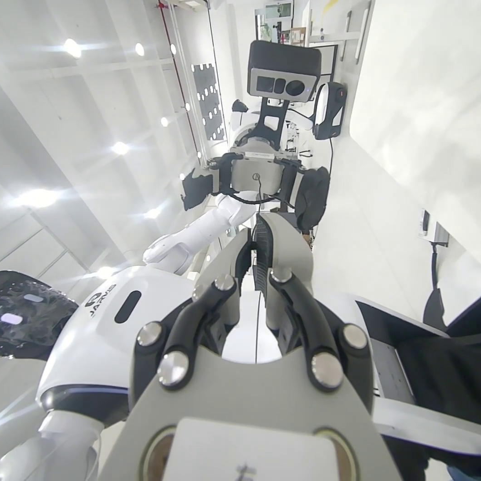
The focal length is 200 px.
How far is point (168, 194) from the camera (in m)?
6.256
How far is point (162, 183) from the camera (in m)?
6.033
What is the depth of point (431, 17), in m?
0.296
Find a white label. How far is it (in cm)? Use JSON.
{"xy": [206, 450], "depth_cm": 4.6}
